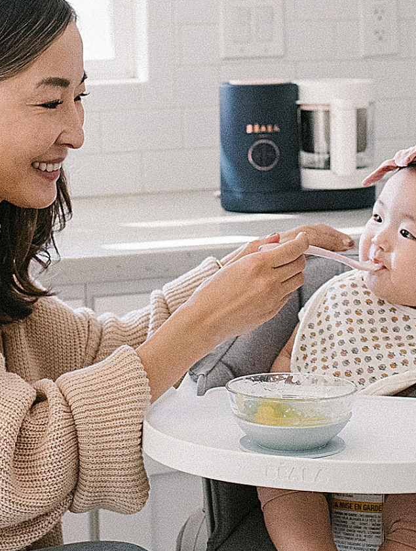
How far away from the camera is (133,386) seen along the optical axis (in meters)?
1.41

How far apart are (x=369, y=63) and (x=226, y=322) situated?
1647 millimetres

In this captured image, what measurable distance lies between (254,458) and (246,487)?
450 mm

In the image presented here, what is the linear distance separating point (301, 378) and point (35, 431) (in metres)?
0.29

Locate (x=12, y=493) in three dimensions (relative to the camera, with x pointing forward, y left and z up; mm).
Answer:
(1322, 193, -215)

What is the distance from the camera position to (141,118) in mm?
2898

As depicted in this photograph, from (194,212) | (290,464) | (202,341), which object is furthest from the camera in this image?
(194,212)

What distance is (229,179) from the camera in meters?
2.59

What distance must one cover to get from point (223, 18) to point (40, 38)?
1425mm

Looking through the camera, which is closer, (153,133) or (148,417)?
(148,417)

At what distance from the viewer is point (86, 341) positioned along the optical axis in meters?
1.80

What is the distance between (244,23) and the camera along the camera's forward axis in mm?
2915

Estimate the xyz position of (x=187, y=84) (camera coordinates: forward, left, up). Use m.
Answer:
(2.91, 0.04, 0.42)

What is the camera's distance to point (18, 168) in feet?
5.09

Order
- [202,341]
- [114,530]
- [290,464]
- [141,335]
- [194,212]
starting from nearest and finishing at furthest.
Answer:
[290,464], [202,341], [141,335], [114,530], [194,212]

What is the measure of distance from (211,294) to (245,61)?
1527 millimetres

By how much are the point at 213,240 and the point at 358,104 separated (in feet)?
1.59

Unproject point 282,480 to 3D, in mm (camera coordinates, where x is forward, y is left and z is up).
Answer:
(1255, -70, -193)

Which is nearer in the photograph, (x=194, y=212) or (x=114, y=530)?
(x=114, y=530)

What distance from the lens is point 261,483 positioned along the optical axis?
1.27 m

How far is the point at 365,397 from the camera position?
1495 millimetres

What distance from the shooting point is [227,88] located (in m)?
2.60

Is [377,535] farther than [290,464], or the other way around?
[377,535]
